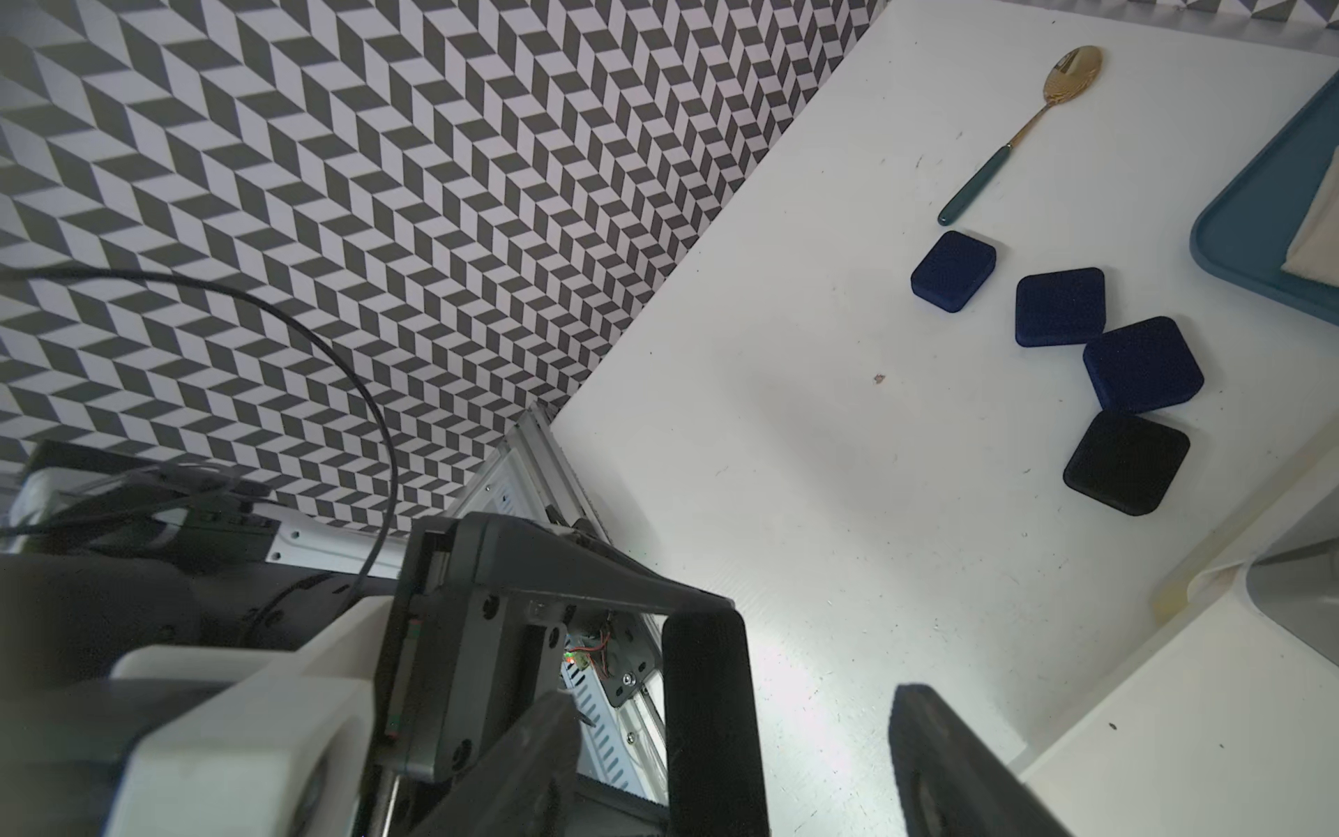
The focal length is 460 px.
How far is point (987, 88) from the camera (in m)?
0.476
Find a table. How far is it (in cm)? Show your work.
Location: (865, 489)
Endpoints: (744, 185), (1185, 554)
Size in pixels = √((1185 − 744)² + (554 − 185)²) = 575 px
True size ≈ 54.0 cm
Depth = focal length × true size ÷ size in pixels = 460 × 54.0 ÷ 575 = 43.2 cm
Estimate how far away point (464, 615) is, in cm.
12.9
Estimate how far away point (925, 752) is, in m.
0.076
